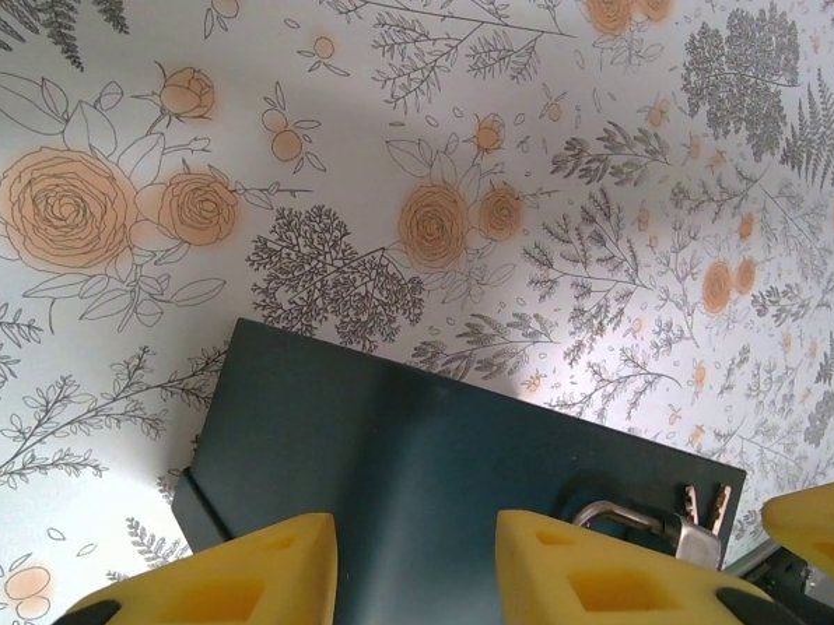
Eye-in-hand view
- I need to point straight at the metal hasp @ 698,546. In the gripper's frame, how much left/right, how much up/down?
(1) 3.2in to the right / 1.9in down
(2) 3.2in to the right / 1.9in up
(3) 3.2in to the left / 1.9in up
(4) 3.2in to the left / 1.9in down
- 1
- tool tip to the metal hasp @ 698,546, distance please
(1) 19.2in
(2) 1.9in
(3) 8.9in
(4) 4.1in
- 4
